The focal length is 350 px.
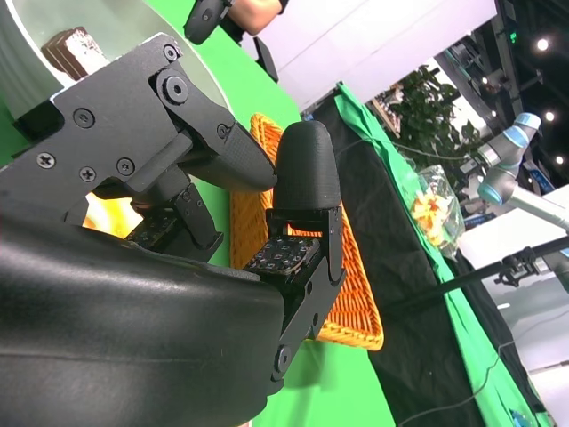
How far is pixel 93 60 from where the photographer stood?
11.32 inches

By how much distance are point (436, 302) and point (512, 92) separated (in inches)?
218.13

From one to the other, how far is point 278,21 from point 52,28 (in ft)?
7.76

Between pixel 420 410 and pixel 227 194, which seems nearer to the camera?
pixel 227 194

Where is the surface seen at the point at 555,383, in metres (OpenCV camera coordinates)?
(1.130, 0.728, 1.453)

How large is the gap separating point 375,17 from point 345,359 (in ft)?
8.52

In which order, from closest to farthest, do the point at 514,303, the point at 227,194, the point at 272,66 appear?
the point at 227,194, the point at 272,66, the point at 514,303

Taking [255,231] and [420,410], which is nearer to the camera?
[255,231]

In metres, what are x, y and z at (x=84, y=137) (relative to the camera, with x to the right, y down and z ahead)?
(-0.037, -0.014, 0.062)

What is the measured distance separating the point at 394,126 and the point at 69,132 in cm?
354.3

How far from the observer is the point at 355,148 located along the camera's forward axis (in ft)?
3.81

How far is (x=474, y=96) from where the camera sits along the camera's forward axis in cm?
508.4

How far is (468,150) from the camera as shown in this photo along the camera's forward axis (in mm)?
4264

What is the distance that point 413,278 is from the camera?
0.89 m

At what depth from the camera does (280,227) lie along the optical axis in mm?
121

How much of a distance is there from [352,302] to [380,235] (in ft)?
1.94

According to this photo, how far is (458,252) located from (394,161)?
384 millimetres

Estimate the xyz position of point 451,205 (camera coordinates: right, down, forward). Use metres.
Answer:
(0.472, -0.020, 1.004)

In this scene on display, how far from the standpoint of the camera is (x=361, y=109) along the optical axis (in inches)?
48.16

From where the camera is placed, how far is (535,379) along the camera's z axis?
149.2 centimetres

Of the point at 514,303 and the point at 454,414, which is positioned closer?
the point at 454,414

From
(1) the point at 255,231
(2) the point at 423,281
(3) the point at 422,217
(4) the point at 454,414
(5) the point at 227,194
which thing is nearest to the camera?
(1) the point at 255,231

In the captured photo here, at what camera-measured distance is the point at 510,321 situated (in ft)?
4.76
